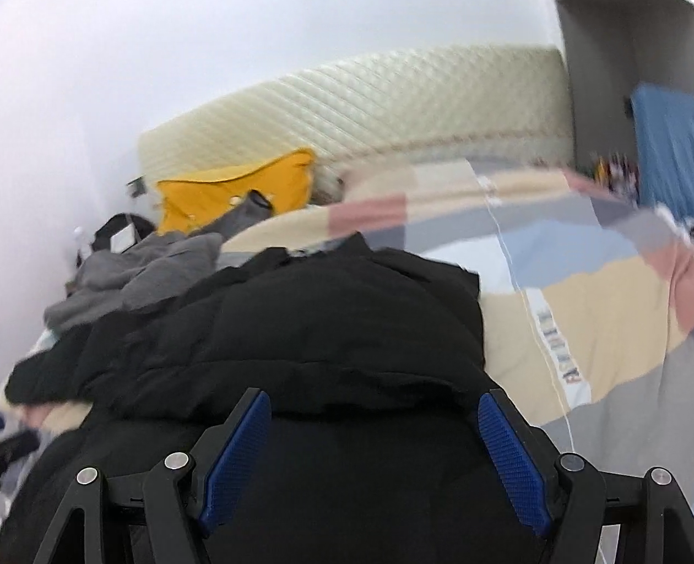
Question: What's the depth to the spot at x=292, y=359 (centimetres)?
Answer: 26.6 cm.

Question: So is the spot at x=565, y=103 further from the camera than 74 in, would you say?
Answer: No.

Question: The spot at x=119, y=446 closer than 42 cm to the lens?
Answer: Yes.

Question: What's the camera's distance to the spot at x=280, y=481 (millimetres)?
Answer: 198 mm.

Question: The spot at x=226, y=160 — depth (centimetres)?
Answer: 118.0 cm.

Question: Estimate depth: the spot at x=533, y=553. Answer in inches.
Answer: 5.0 in.

